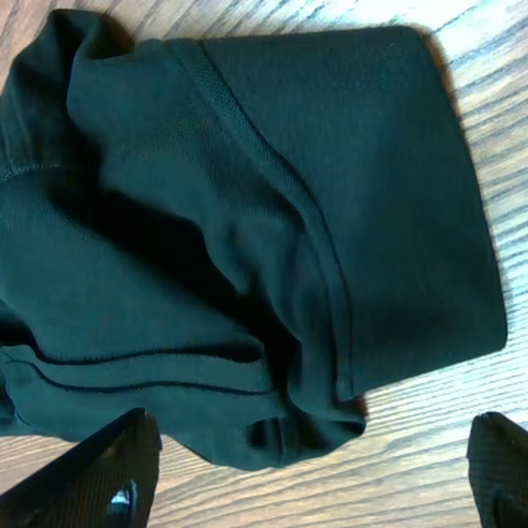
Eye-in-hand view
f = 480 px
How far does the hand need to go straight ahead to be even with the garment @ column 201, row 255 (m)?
It's 0.092 meters.
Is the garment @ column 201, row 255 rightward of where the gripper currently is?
no
